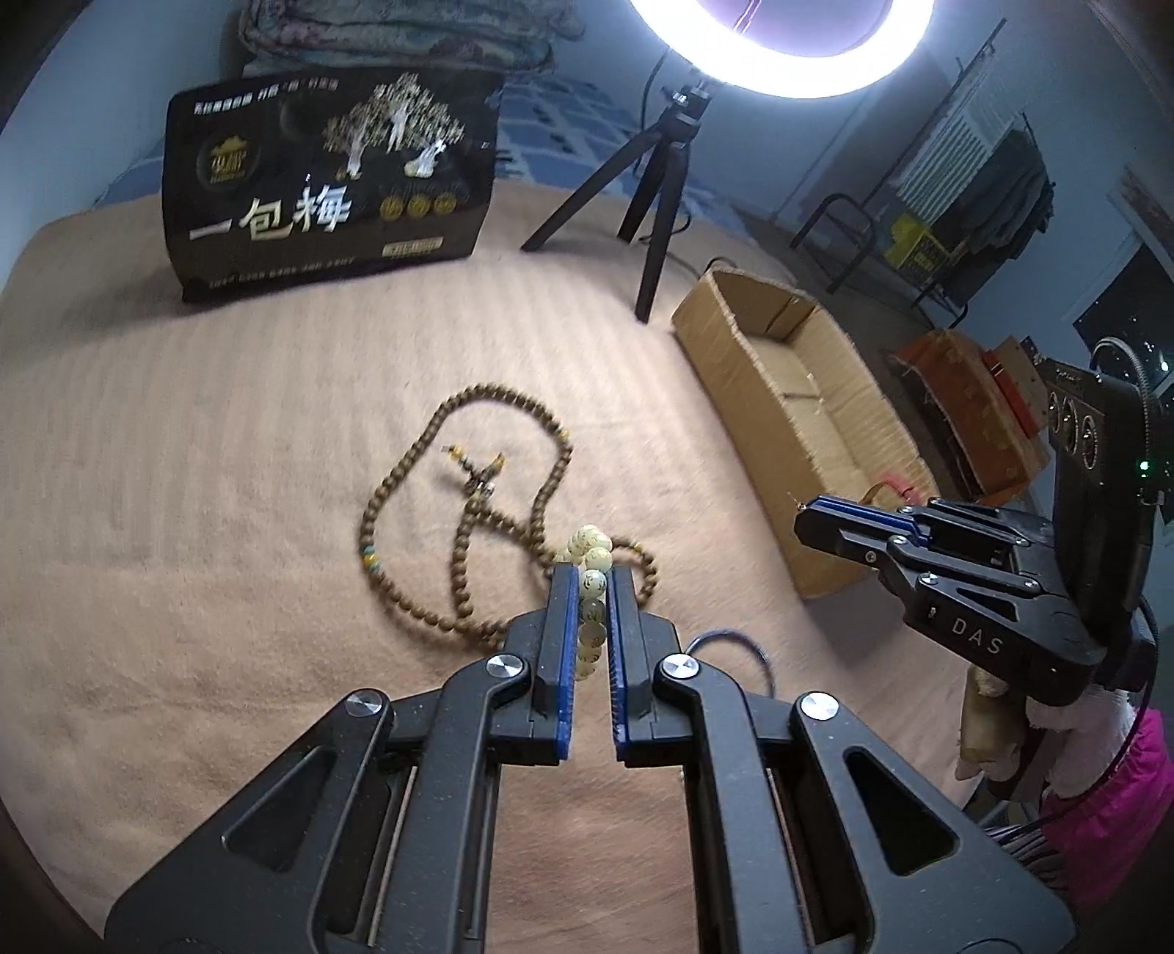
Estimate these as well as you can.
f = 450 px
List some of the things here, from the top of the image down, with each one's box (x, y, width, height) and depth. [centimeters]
black tripod: [522, 84, 189, 239], 28.5 cm
cardboard box: [673, 269, 265, 330], 38.2 cm
brown bead necklace: [359, 383, 298, 265], 22.3 cm

